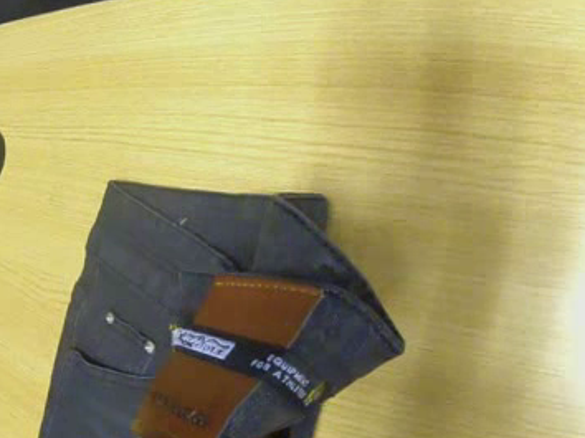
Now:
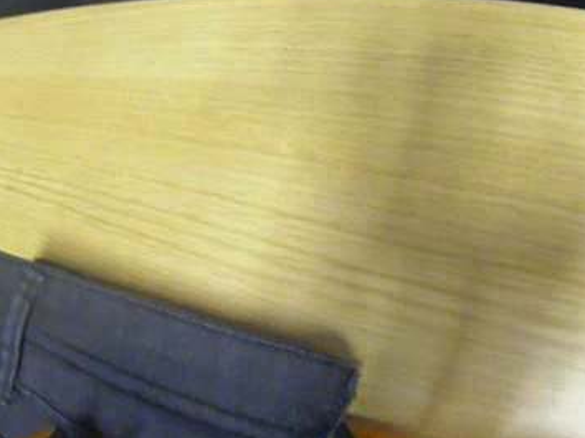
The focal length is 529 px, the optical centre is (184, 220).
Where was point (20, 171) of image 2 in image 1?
[83, 128]
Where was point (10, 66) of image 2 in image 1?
[53, 53]
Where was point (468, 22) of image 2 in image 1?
out of view
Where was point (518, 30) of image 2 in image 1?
out of view
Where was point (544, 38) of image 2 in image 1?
out of view
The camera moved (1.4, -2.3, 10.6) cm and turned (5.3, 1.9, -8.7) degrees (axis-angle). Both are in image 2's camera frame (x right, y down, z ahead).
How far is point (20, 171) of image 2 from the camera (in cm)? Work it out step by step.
In image 1: (83, 128)
Lens distortion: too large to triangulate
Estimated depth ~ 28.8 cm
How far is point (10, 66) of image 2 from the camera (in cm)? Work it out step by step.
In image 1: (53, 53)
Lens distortion: too large to triangulate
Estimated depth ~ 33.3 cm
